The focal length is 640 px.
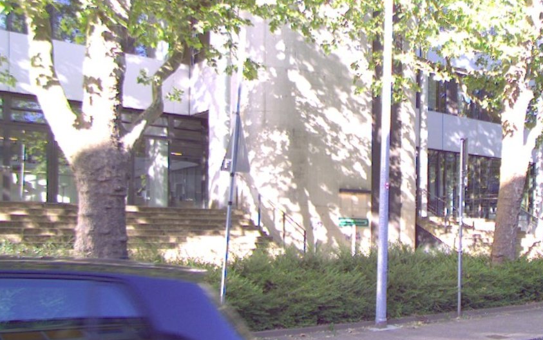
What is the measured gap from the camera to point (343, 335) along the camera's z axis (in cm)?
930

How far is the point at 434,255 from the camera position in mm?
13257

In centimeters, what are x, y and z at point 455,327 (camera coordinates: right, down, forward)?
(302, 248, 1008)

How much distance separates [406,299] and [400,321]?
0.61 meters

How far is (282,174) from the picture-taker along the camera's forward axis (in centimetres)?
1934

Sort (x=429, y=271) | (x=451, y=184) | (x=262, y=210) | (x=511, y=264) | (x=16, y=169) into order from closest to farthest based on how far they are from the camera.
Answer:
(x=429, y=271)
(x=511, y=264)
(x=262, y=210)
(x=16, y=169)
(x=451, y=184)

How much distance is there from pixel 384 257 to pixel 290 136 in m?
9.57

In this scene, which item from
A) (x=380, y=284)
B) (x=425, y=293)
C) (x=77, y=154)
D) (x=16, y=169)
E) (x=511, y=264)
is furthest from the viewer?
(x=16, y=169)

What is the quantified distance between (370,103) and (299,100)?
2.78 meters

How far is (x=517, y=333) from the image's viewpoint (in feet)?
32.0

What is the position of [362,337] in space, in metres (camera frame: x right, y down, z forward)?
(1.34, 2.38, 9.25)

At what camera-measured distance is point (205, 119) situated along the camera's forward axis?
23.7 meters

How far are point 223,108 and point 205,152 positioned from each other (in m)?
4.33

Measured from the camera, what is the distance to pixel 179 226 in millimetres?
17155

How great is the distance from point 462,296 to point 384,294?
207 centimetres

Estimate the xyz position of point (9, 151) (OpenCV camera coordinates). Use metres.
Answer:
(-7.55, -0.46, 20.31)

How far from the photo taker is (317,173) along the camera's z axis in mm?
19804

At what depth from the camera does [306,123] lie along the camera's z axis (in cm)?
1968

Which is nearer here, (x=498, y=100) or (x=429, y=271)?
(x=429, y=271)

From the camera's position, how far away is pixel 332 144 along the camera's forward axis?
66.2 ft

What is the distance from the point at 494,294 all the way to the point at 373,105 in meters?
10.2

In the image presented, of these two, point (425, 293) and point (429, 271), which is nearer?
point (425, 293)

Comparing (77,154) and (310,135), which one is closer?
(77,154)
